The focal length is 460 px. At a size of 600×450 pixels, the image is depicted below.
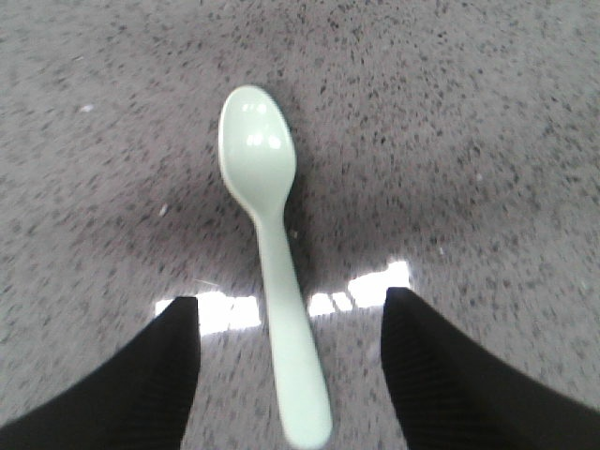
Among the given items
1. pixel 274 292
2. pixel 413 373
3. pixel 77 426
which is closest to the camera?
pixel 77 426

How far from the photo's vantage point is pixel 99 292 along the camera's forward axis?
0.726 ft

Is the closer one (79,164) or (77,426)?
(77,426)

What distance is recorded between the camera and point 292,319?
0.21 meters

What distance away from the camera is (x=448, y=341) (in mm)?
91

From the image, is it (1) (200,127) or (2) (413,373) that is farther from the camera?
(1) (200,127)

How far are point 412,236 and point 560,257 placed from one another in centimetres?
7.0

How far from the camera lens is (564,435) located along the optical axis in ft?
0.20

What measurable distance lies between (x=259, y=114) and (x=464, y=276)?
0.400ft

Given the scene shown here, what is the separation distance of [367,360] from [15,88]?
0.686 feet

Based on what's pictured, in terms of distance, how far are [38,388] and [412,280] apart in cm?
18.4

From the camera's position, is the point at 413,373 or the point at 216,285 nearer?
the point at 413,373

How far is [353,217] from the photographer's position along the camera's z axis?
22.0cm

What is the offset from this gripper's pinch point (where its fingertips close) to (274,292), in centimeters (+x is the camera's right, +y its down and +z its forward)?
(-0.7, 1.0, 9.3)

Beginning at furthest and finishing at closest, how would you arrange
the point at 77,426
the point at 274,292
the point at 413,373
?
1. the point at 274,292
2. the point at 413,373
3. the point at 77,426

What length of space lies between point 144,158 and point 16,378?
0.396 ft

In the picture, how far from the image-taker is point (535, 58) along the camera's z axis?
8.63 inches

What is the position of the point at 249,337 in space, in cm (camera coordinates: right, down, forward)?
(-1.9, 6.3, 22.2)

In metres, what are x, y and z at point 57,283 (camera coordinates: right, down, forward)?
(-0.109, 0.037, 0.221)

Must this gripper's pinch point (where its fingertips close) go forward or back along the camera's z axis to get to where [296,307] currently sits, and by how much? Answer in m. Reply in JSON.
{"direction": "forward", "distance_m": 0.093}

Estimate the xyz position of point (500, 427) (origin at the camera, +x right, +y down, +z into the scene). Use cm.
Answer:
(2.9, 3.0, 6.4)

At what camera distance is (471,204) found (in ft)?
0.72

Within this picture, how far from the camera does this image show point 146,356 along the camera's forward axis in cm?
8.5

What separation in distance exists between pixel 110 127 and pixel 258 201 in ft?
0.26

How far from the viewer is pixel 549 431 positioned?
2.44 inches

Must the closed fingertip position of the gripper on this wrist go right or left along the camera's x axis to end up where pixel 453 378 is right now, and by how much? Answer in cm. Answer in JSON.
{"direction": "right", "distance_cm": 2.7}

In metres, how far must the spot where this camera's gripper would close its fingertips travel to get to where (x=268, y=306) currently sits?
0.10
